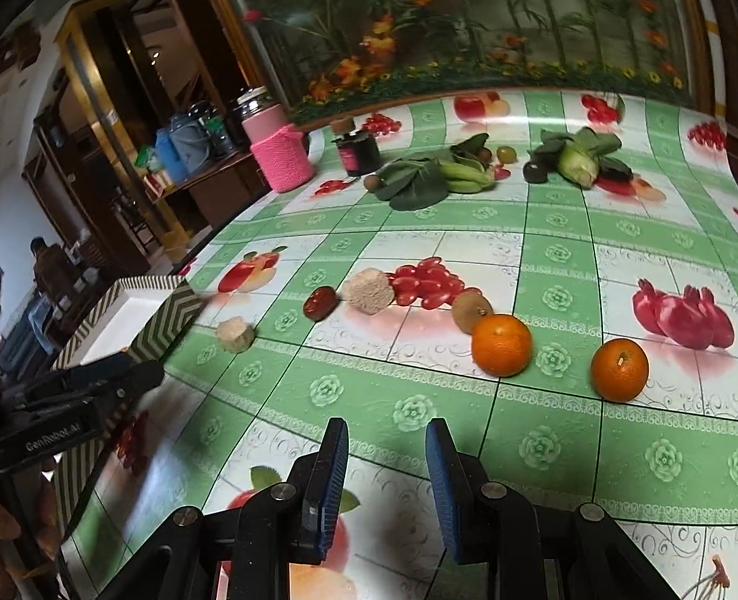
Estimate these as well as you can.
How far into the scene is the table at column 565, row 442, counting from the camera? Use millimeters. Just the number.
124
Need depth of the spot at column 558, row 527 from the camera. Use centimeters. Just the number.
5.6
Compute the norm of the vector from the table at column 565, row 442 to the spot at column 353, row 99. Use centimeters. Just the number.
139.2
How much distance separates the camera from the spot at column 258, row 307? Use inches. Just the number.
11.2
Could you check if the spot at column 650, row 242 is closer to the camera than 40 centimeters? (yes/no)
yes
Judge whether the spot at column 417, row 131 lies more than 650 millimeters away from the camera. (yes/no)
no
